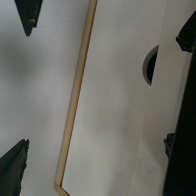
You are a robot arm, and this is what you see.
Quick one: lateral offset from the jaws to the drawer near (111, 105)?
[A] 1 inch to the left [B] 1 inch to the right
[B] 1 inch to the right
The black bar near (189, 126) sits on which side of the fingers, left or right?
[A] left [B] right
[B] right
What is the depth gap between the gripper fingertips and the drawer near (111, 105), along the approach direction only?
3 inches
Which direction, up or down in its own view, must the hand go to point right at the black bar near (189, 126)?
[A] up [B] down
[A] up
